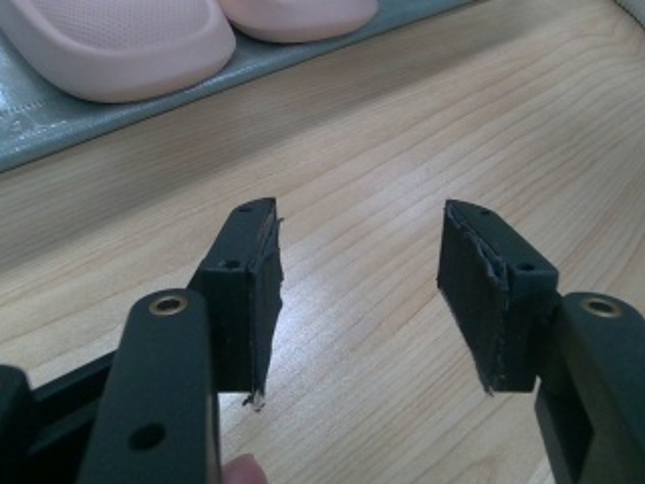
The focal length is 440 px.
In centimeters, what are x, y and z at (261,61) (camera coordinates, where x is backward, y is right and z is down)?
(-22.9, -3.2, -9.4)

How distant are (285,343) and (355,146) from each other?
0.355 feet

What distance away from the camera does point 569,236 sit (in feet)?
0.693

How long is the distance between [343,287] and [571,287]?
0.106m

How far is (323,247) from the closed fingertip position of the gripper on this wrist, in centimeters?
7.8

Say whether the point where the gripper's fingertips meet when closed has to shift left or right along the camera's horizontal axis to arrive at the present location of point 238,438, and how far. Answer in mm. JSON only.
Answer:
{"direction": "left", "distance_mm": 34}

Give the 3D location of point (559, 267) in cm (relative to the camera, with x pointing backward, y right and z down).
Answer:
(-20.0, 11.0, 1.2)

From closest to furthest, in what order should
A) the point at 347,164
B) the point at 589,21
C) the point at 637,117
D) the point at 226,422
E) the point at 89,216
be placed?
the point at 226,422
the point at 89,216
the point at 347,164
the point at 637,117
the point at 589,21

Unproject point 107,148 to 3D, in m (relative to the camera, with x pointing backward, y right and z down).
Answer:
(-0.193, -0.094, -0.041)

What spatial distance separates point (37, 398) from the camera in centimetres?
6.4

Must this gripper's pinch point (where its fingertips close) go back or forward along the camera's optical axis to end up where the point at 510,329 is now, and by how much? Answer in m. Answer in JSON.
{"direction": "back", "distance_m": 0.029}

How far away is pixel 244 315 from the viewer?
0.082m

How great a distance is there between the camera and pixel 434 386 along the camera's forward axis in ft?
0.526

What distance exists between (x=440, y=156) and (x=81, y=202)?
6.59 inches

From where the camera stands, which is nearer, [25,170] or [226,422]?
[226,422]

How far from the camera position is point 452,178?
219mm

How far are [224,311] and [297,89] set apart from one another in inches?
7.05

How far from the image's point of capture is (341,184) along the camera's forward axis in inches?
8.04

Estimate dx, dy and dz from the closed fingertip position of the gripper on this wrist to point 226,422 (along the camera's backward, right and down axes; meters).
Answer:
(-0.035, -0.038, 0.063)

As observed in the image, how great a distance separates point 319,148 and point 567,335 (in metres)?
0.163

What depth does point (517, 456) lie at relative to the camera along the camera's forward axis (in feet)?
0.498

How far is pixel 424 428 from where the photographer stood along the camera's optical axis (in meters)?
0.152

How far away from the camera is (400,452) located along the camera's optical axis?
0.481ft

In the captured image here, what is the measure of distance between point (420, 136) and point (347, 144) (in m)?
0.042

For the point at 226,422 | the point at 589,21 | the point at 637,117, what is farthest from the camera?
the point at 589,21

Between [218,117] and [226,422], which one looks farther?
[218,117]
